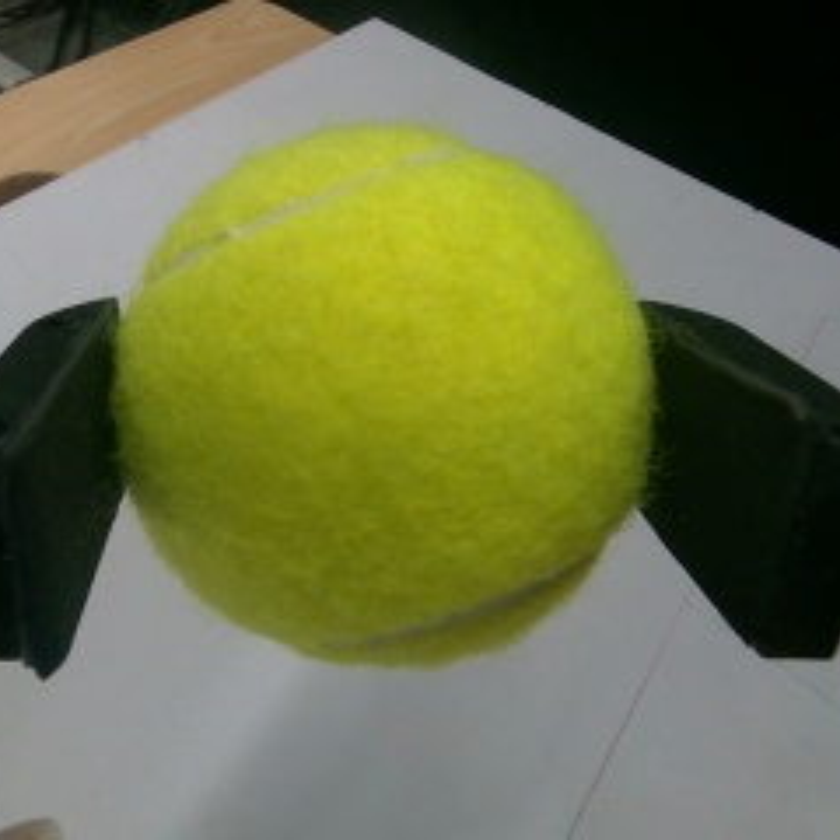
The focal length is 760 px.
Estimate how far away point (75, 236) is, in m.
0.315
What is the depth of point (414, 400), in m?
0.080
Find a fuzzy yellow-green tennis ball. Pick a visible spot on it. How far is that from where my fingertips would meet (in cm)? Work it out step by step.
Where the fingertips would meet: pixel (358, 387), depth: about 10.8 cm
Fuzzy yellow-green tennis ball: pixel (383, 386), depth: about 8.1 cm
Forward = object depth - fingertip depth = 8.1 - 10.8 = -2.7 cm
Right of the fingertips: about 0.1 cm
Down from the fingertips: about 0.1 cm
Distance = sqrt(forward^2 + right^2 + down^2) = sqrt((-2.7)^2 + 0.1^2 + 0.1^2) = 2.7 cm
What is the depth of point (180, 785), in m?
0.193
